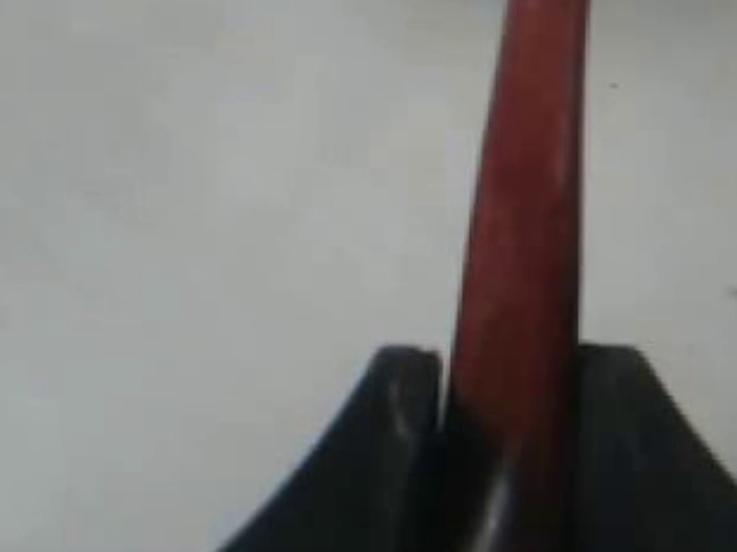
how far away is pixel (271, 543) from the camera in this shot
No need to be exact.
3 inches.
Guess how far pixel (325, 117) is from the lens. No need to be exact.
9 inches.
Range to pixel (652, 114)? No need to be exact.
9 inches.
Tell me the distance between the camera and pixel (373, 477). No need to be exact.
4 inches.
Not the pixel distance, the real one: how far is pixel (652, 114) from pixel (271, 543)? No need to be exact.
7 inches.
